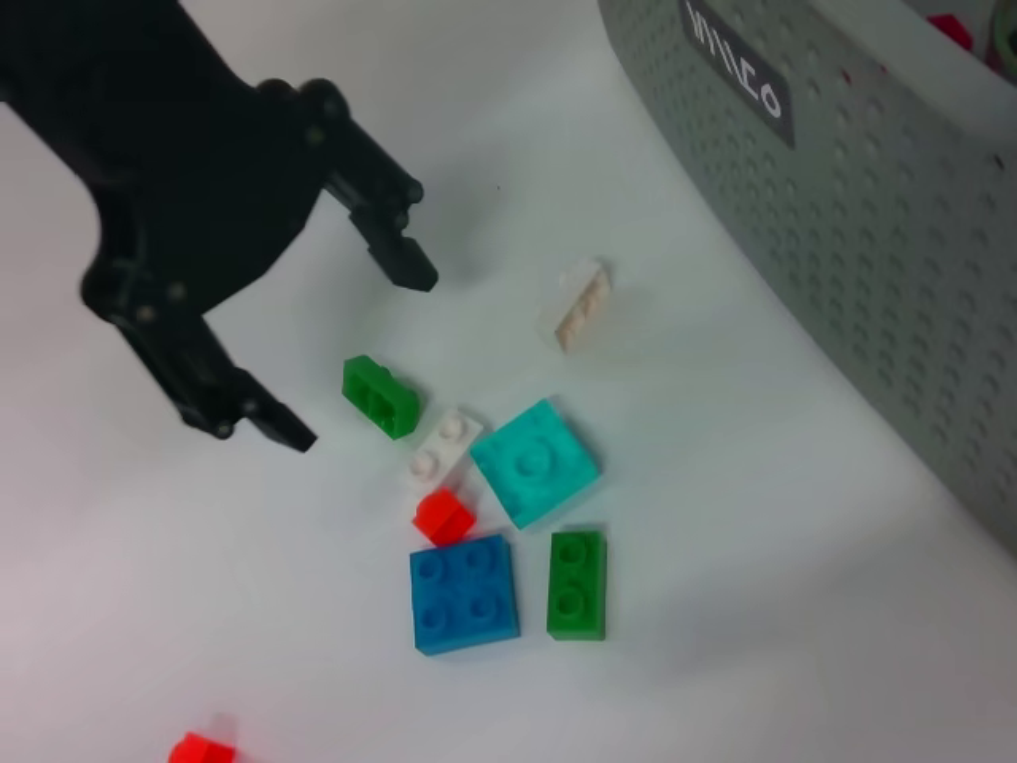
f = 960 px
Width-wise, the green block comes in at two centimetres.
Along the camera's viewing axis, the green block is thirty-four centimetres out.
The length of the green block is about four centimetres.
